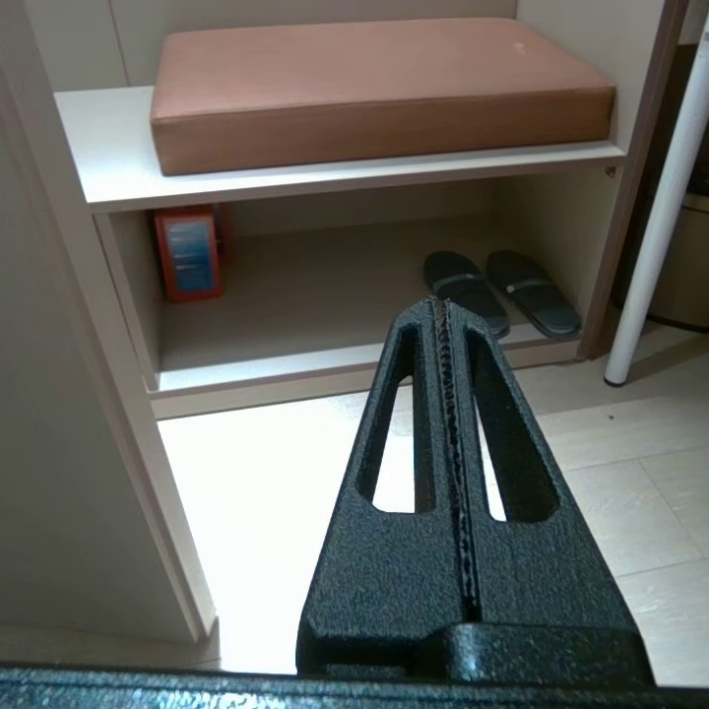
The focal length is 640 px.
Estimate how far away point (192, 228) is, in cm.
122.1
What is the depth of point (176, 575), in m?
0.718
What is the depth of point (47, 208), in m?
0.436
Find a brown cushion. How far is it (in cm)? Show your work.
Location: (296, 95)
Edge pixels: (152, 105), (596, 70)
Size in pixels = √((596 - 152)² + (105 - 70)²) = 445 px
Real size ≈ 69.0 cm
Depth = focal length · real size / size in pixels = 640 · 69.0 / 445 = 99.2 cm
